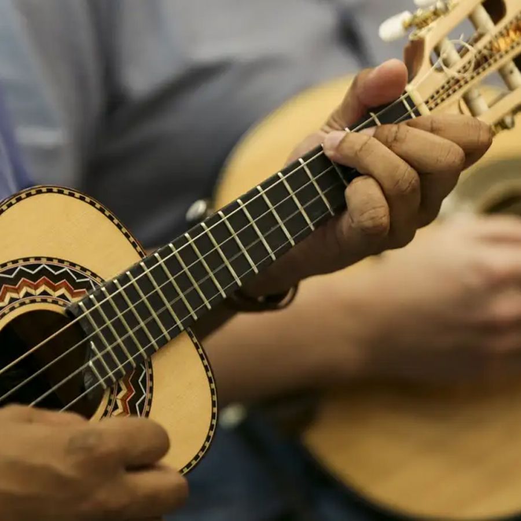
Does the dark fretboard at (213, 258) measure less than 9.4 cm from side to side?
yep
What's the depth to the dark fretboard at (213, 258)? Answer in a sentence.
The range from the camera to the dark fretboard at (213, 258) is 63.0 cm.
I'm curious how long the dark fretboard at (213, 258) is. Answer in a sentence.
The object referred to as the dark fretboard at (213, 258) is roughly 21.5 cm long.
